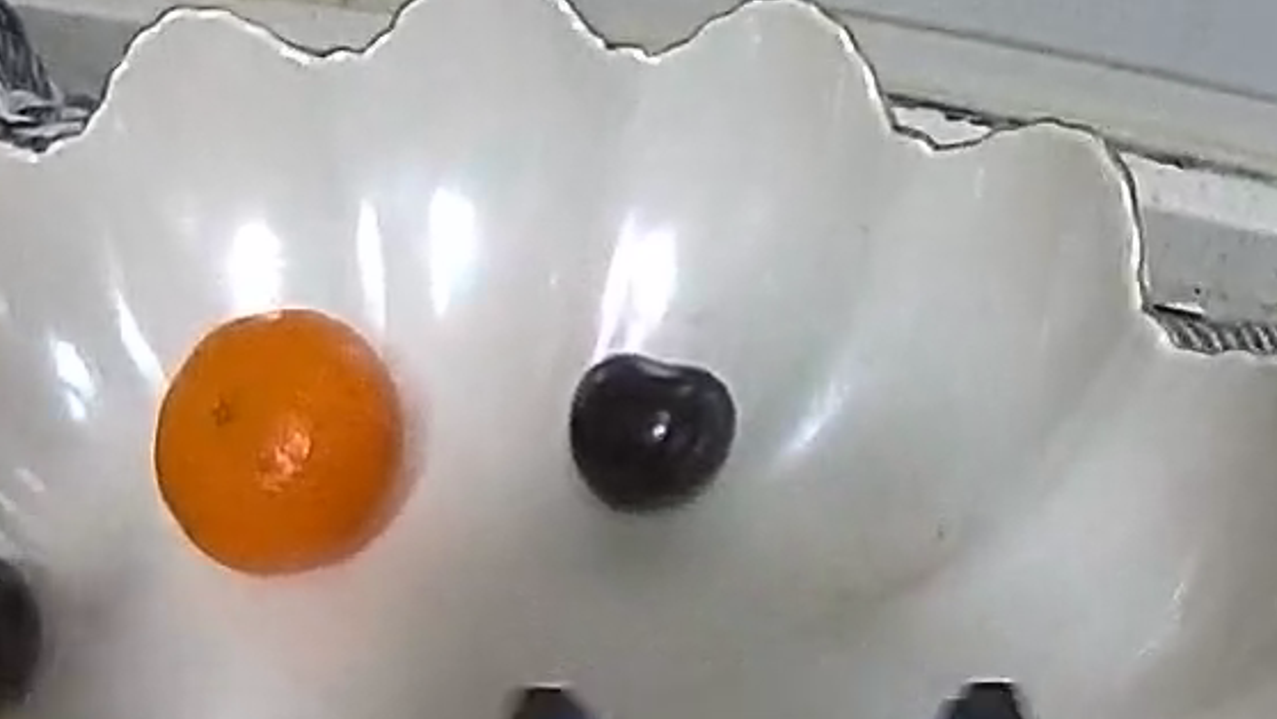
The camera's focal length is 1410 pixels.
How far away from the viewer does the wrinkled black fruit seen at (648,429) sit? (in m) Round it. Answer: About 0.24 meters from the camera.
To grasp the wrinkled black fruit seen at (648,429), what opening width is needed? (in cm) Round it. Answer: The wrinkled black fruit seen at (648,429): about 3 centimeters.
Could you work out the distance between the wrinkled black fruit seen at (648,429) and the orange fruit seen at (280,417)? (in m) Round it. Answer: approx 0.06 meters
